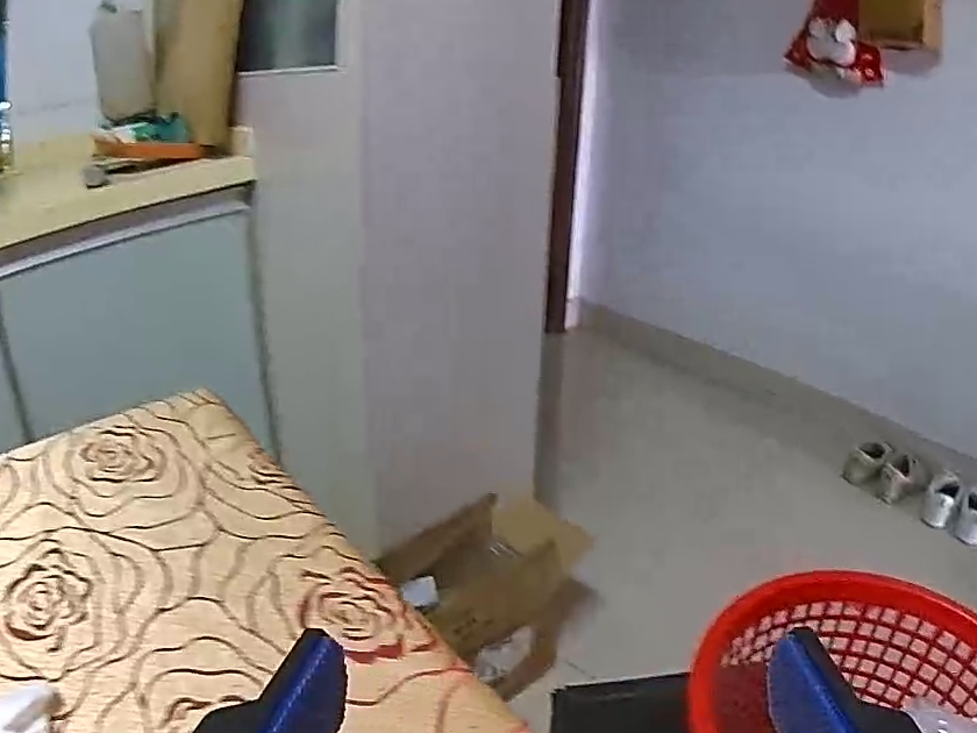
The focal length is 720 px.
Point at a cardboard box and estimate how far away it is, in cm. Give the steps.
Location: (504, 562)
Endpoints: (452, 516), (557, 632)
Apparent size = √((557 - 452)² + (632 - 516)²) = 156 px
Real size ≈ 23.9 cm
Distance = focal length · real size / apparent size = 720 · 23.9 / 156 = 110.3 cm
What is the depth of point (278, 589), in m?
0.325
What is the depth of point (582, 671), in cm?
114.8
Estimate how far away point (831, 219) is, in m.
1.718
